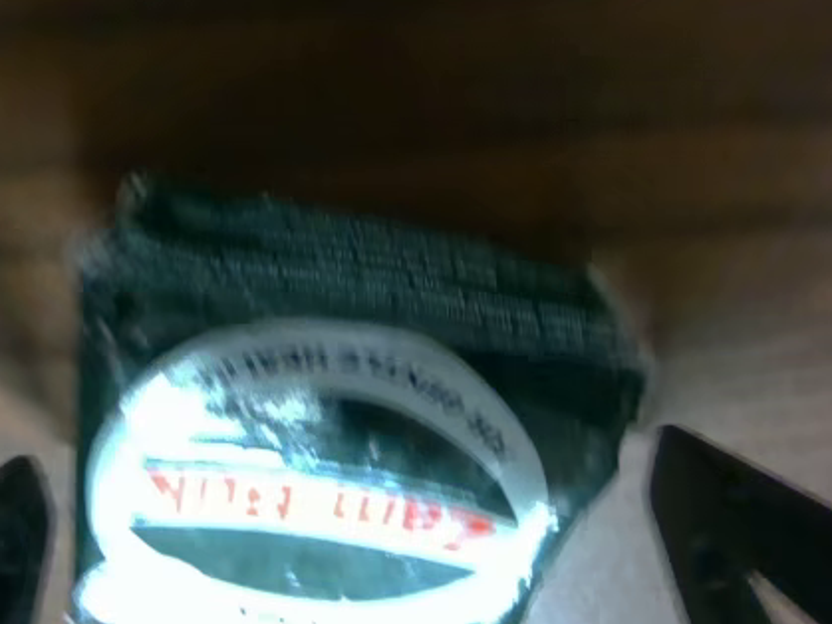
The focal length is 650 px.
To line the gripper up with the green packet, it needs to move 4 mm right.
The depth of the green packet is 75 mm.
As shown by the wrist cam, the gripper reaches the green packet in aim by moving up.
